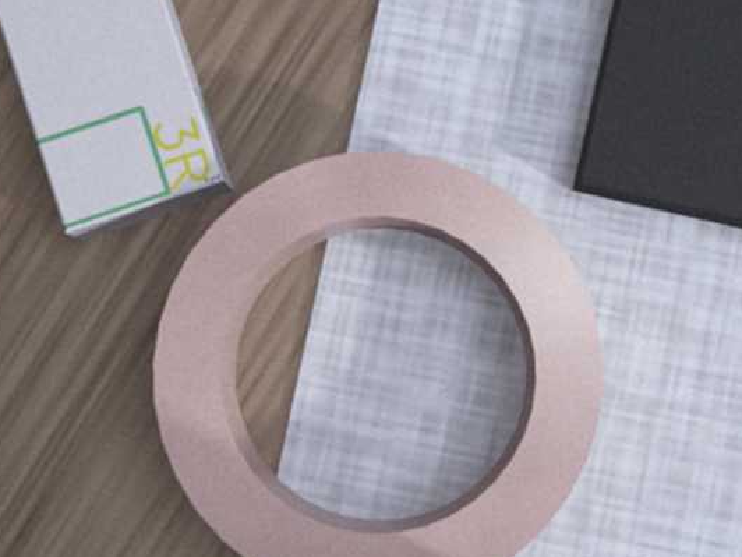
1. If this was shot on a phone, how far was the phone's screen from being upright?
85°
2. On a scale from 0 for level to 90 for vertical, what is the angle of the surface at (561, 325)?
0°
